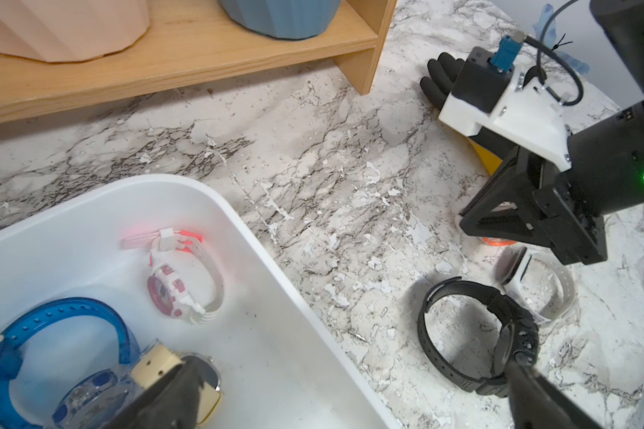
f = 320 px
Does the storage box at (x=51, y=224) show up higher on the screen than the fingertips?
yes

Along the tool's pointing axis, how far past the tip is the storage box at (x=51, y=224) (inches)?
3.5 inches

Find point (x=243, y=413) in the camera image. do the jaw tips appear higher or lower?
higher

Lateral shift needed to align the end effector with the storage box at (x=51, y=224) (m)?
0.163 meters left

